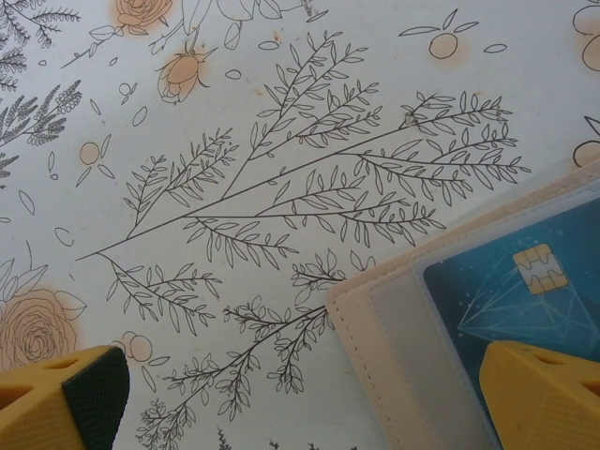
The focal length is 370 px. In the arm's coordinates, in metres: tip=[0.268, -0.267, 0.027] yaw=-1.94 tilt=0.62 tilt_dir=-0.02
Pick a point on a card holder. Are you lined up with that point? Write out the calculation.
Card holder: at (394, 309)
Spot straight below the gripper: (320, 347)
Gap right in the picture ≈ 0.024 m
Gap up in the picture ≈ 0.011 m
Picture right, in the arm's axes = (cos(yaw), sin(yaw)) = (cos(-1.94), sin(-1.94)) = (-0.361, -0.933)
Picture up, in the arm's axes = (-sin(yaw), cos(yaw)) = (0.933, -0.361)
Move = gap right · picture right + gap up · picture up = 0.024 · (-0.361, -0.933) + 0.011 · (0.933, -0.361) = (0.002, -0.026) m
New position = tip + move = (0.268, -0.267) + (0.002, -0.026) = (0.270, -0.293) m
Length of the move = √(0.002² + (-0.026)²) = 0.026 m
Lined up (within 0.02 m)? 0.026 ≥ 0.02, so no
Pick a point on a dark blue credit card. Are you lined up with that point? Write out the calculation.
Dark blue credit card: at (525, 290)
Spot straight below the gripper: (320, 347)
Gap right in the picture ≈ 0.058 m
Gap up in the picture ≈ 0.017 m
Picture right, in the arm's axes = (cos(yaw), sin(yaw)) = (cos(-1.94), sin(-1.94)) = (-0.361, -0.933)
Picture up, in the arm's axes = (-sin(yaw), cos(yaw)) = (0.933, -0.361)
Move = gap right · picture right + gap up · picture up = 0.058 · (-0.361, -0.933) + 0.017 · (0.933, -0.361) = (-0.005, -0.060) m
New position = tip + move = (0.268, -0.267) + (-0.005, -0.060) = (0.263, -0.327) m
Length of the move = √((-0.005)² + (-0.060)²) = 0.060 m
Lined up (within 0.02 m)? 0.060 ≥ 0.02, so no
